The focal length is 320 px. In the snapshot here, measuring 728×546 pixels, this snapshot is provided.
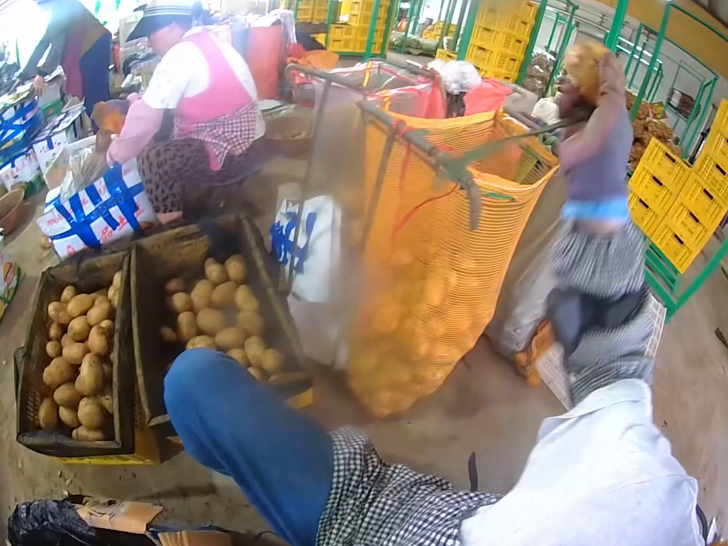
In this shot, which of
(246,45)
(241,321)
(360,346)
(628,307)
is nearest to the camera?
(628,307)

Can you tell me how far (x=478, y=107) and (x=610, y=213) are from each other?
2.573 ft

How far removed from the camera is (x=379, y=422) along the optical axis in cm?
79.4

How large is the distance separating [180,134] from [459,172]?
1.119 meters

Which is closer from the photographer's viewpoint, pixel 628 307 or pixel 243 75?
pixel 628 307

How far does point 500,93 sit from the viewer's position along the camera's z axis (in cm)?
87.9

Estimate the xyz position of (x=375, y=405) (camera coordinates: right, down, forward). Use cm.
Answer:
(3.0, 34.6, 77.4)

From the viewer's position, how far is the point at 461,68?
0.719 meters

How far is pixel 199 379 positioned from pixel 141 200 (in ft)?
3.126

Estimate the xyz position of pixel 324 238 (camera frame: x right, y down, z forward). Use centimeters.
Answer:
(-9.9, -8.5, 78.2)

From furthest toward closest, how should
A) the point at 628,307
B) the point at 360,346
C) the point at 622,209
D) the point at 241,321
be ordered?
1. the point at 241,321
2. the point at 360,346
3. the point at 628,307
4. the point at 622,209

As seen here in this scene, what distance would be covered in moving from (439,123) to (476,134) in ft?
0.365

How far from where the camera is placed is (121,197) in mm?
833

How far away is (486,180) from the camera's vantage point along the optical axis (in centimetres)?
41.6

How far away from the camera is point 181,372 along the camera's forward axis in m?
0.343

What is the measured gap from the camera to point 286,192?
145.8 cm

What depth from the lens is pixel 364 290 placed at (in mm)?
646

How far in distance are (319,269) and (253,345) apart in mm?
294

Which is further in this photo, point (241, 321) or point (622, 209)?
point (241, 321)

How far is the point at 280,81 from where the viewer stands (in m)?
2.293

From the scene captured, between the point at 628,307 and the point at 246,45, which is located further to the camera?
the point at 246,45

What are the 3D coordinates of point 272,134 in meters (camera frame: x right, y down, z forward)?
(-0.595, -0.890, 1.832)

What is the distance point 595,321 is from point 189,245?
106.7 cm
